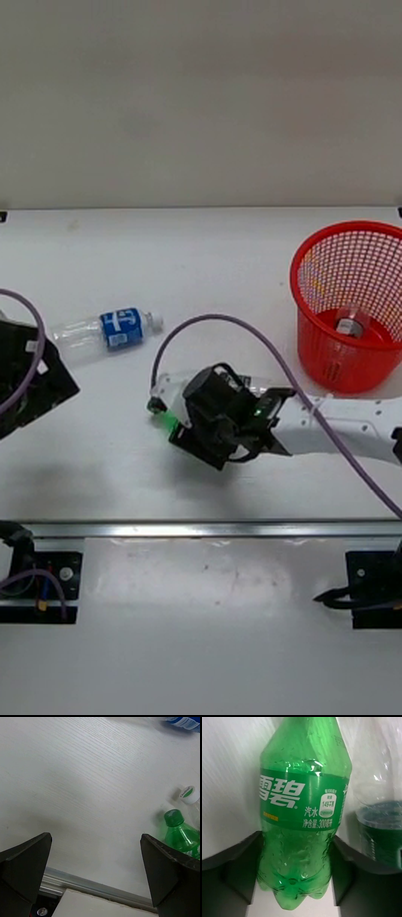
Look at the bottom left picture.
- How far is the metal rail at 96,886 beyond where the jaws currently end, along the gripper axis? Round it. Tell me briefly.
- The metal rail at 96,886: 1 inch.
